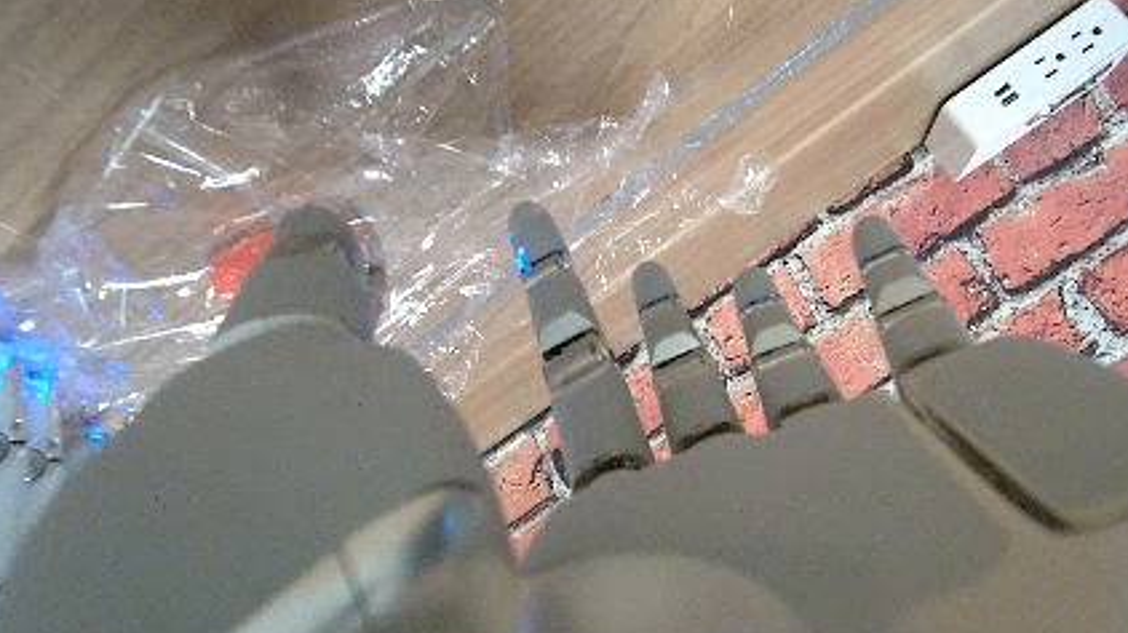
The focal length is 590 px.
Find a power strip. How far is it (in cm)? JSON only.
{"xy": [1046, 73], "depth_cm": 44.1}
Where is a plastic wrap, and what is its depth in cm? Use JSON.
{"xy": [346, 118], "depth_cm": 15.6}
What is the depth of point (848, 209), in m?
0.540
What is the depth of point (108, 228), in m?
0.146
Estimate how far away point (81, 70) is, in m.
0.125
